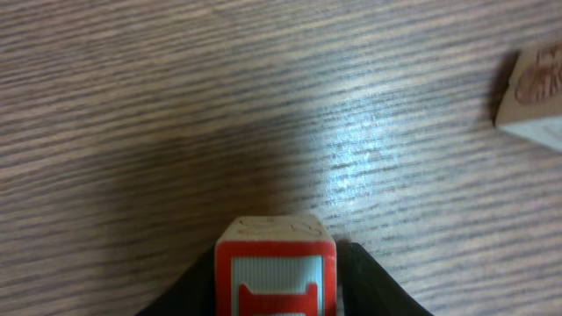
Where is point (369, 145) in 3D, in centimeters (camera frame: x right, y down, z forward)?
(3.1, -0.5, 10.0)

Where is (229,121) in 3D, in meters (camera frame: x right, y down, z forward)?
(-0.019, -0.013, 0.101)

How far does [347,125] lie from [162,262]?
81 mm

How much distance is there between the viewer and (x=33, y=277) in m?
0.101

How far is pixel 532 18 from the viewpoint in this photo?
0.100m

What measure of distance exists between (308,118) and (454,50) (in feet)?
0.188

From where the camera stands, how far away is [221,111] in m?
0.101

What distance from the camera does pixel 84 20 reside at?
10.2 centimetres

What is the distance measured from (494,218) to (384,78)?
0.063 m

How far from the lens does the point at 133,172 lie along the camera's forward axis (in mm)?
101

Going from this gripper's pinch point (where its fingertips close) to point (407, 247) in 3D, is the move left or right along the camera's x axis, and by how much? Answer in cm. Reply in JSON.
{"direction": "right", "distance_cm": 4.5}

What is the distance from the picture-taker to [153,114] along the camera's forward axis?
0.333ft

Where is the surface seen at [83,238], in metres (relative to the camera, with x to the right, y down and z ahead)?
(-0.071, 0.029, 0.101)

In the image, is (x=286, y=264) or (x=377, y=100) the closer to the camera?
(x=286, y=264)

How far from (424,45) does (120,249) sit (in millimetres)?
130

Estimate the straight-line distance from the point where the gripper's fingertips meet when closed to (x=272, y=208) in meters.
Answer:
0.017

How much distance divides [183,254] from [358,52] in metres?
0.095

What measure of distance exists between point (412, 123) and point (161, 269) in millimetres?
103

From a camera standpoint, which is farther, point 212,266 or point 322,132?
point 322,132

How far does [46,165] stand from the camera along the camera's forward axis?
0.102 metres

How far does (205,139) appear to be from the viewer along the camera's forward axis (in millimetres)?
101

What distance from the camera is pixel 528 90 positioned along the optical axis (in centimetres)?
8.8

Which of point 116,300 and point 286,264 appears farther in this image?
point 116,300

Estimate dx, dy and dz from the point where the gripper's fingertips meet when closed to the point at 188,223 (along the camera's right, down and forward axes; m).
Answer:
(-0.032, -0.011, 0.005)
